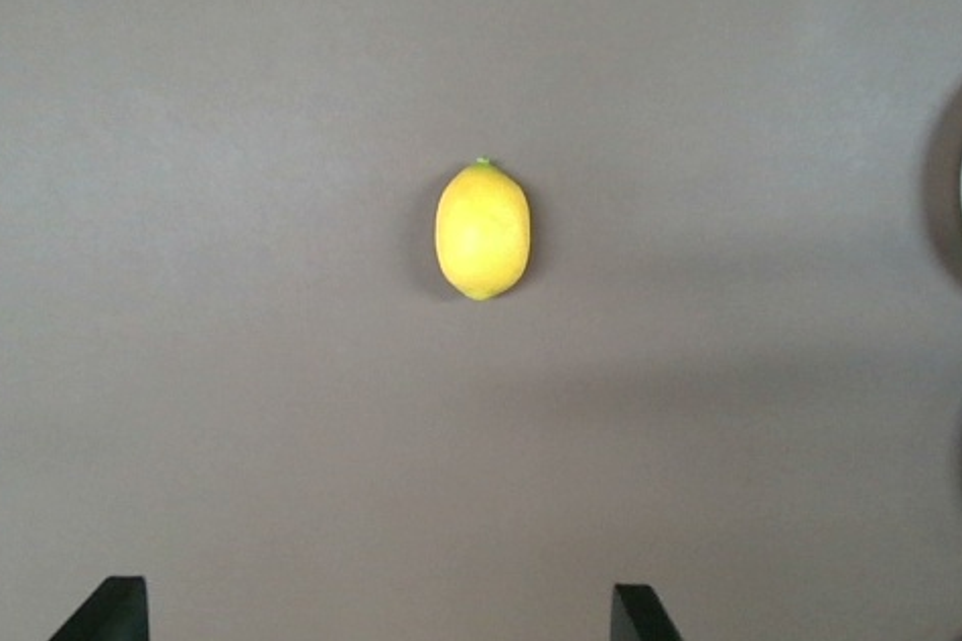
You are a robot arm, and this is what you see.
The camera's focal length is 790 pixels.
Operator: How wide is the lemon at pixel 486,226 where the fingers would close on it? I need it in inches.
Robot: 2.3 in
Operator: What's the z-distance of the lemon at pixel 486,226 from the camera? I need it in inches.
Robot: That's 19.3 in.
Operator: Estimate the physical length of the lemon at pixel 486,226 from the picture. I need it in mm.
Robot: Roughly 91 mm.
